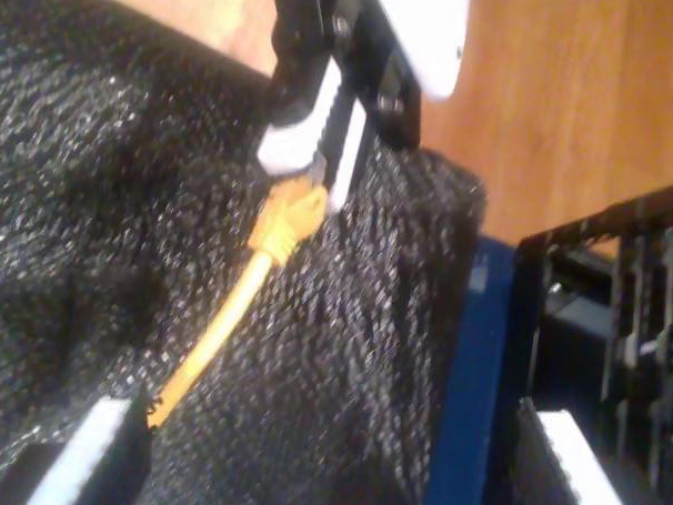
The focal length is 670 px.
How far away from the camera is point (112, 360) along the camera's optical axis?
45.7cm

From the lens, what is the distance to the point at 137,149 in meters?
0.487

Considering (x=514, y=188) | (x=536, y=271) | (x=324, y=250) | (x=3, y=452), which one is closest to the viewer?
(x=3, y=452)

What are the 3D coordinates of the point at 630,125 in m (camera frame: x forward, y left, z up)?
(1.965, -0.848, 0.366)

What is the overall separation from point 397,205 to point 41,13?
0.306 meters

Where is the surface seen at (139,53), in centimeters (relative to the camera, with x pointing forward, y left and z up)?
(49.9, 14.5, 14.6)

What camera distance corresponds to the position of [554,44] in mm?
1890

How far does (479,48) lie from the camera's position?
176.5 centimetres

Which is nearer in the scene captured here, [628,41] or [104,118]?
[104,118]

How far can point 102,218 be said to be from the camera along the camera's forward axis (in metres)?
0.470

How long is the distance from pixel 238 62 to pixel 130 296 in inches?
7.96

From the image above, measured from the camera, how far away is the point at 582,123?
188.3cm

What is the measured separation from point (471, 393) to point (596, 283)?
0.525 ft

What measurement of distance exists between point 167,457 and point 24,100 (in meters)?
0.260

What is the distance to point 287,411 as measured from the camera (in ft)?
1.661

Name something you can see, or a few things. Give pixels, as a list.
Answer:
- cable (213, 340)

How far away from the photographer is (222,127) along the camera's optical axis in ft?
1.701

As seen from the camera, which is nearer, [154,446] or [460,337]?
[154,446]
